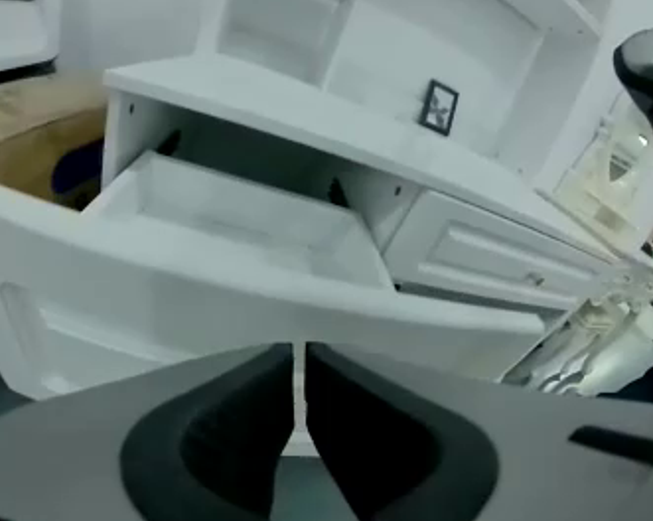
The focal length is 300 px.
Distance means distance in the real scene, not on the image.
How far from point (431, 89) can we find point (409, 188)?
676 mm

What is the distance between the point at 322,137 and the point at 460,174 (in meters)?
0.264

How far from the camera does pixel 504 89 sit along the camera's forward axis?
87.1cm

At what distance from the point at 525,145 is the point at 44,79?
1.282 meters

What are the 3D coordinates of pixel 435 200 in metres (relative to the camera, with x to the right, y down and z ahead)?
(0.145, -0.076, 0.380)

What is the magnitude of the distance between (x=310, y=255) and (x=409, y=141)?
287 mm

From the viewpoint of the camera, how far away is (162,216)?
15.77 inches

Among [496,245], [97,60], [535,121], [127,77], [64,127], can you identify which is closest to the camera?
[127,77]

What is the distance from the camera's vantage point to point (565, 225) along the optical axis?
55.1 cm

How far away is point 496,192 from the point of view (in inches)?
18.56

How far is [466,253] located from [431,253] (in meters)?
0.065

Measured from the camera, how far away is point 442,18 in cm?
70.2

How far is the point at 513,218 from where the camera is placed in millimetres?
427

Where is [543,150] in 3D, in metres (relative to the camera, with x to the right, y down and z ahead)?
(0.701, -0.318, 0.803)

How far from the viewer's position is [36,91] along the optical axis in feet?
0.922

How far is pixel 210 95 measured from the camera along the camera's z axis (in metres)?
0.275

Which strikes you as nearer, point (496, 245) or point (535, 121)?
point (496, 245)

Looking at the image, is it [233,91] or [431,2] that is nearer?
[233,91]

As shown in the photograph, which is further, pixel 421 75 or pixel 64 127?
pixel 421 75

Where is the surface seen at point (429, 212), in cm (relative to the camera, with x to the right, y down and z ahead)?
(14.0, -6.2, 39.2)

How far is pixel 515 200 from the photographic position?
1.650ft

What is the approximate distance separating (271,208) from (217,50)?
440 mm

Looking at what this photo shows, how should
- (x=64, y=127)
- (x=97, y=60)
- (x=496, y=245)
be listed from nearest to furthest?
(x=64, y=127) < (x=496, y=245) < (x=97, y=60)
